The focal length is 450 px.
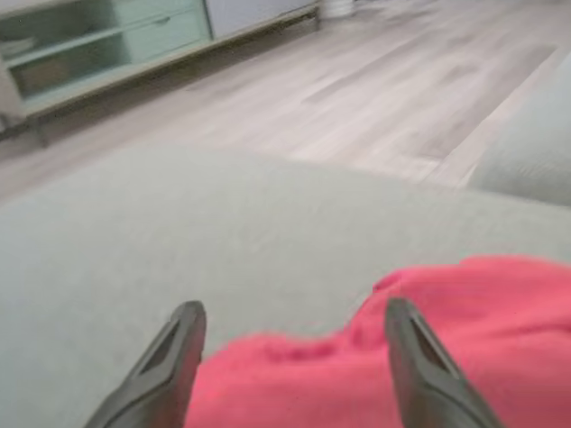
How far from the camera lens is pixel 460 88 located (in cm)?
169.8

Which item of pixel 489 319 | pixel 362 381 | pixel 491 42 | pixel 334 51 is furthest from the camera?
pixel 334 51

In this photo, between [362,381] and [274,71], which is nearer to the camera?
[362,381]

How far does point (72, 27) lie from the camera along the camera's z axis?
2.077 meters

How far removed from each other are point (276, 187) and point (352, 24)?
2890 millimetres

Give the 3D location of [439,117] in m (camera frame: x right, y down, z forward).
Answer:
(0.498, -0.307, 1.488)

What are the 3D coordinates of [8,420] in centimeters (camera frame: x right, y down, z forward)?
(-15.2, 11.2, 22.7)

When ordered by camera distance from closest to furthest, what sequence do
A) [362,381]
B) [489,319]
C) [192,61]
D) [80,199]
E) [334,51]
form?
[362,381], [489,319], [80,199], [334,51], [192,61]

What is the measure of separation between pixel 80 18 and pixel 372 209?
85.48 inches

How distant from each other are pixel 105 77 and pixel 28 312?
1.936 meters

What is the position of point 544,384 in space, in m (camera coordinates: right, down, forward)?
(0.086, 0.056, 0.140)

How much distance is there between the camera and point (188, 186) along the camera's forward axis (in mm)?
445

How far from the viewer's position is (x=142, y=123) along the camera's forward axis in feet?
6.371

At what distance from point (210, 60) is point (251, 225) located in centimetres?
262.2

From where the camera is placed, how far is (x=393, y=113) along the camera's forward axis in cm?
159.7

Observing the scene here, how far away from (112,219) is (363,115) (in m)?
1.324

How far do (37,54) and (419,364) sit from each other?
6.946 ft

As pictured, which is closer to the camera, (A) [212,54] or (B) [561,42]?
(B) [561,42]

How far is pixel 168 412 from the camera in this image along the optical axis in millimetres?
78

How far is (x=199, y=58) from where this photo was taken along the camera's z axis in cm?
285.0

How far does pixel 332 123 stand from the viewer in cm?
159.7

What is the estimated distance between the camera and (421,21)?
2780mm

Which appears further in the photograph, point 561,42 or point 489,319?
point 561,42
